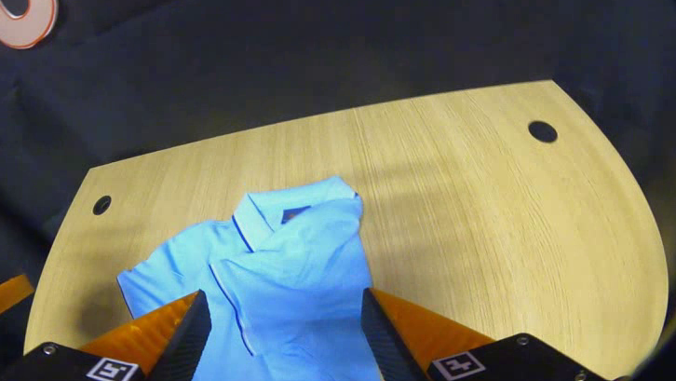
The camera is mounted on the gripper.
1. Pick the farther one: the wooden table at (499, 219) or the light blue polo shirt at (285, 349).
the wooden table
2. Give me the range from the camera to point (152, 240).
around 0.411 meters
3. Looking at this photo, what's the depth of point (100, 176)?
around 0.552 meters
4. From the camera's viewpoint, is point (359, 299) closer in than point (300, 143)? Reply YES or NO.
YES
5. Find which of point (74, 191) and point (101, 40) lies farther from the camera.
point (74, 191)
